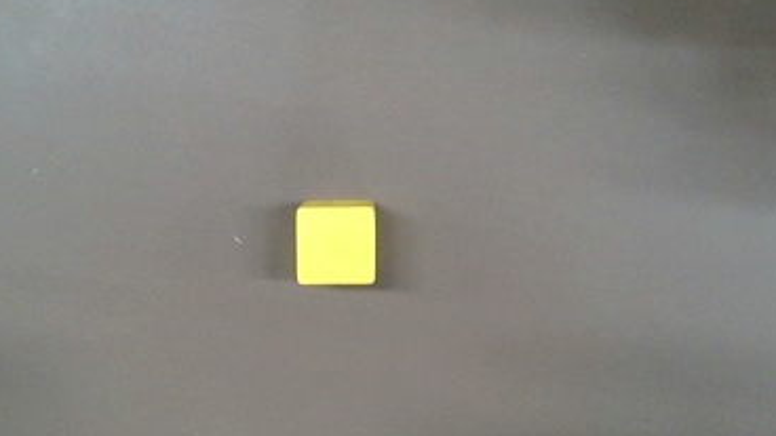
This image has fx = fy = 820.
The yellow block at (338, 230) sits 51.7 centimeters from the camera.
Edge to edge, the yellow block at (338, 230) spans 4.9 centimeters.
